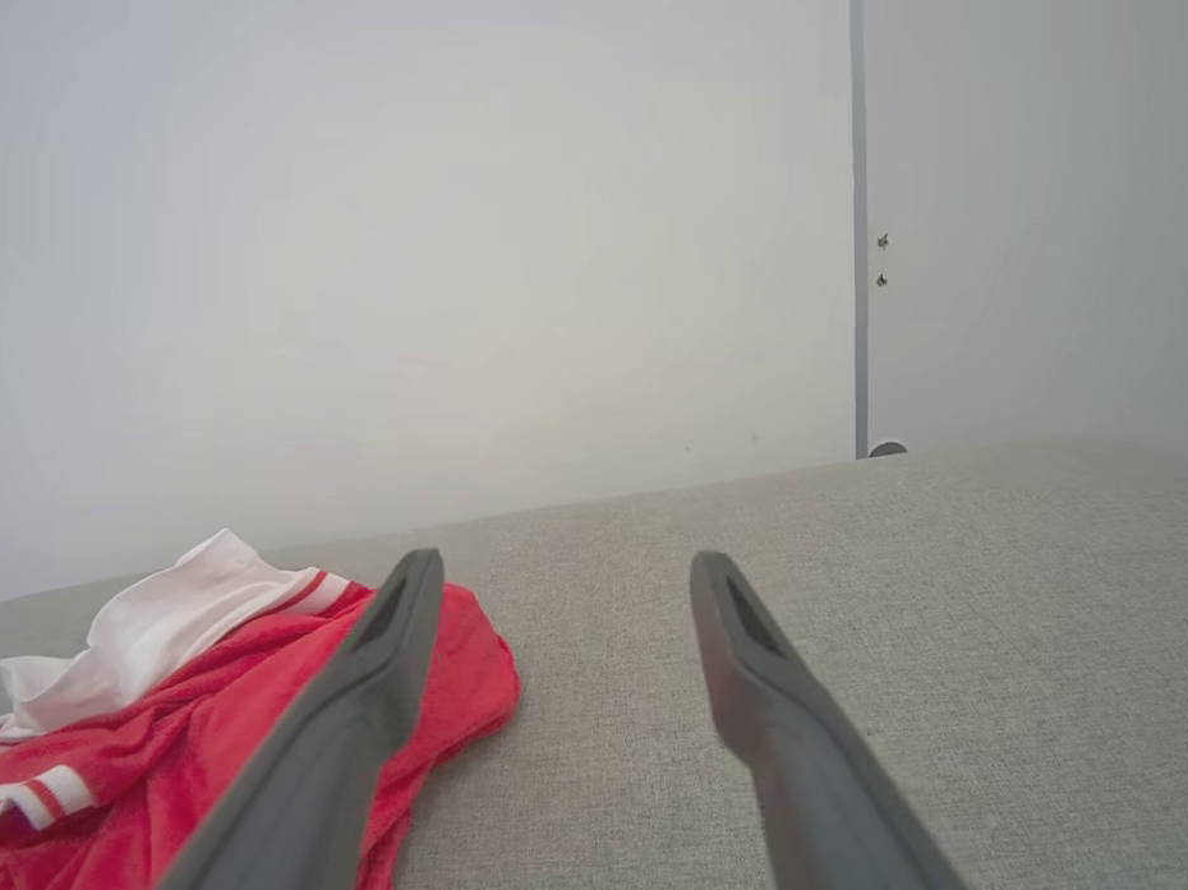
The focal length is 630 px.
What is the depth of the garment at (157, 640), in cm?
25.5
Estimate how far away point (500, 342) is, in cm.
62.8
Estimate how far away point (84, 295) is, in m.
0.630
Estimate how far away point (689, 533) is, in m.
0.399
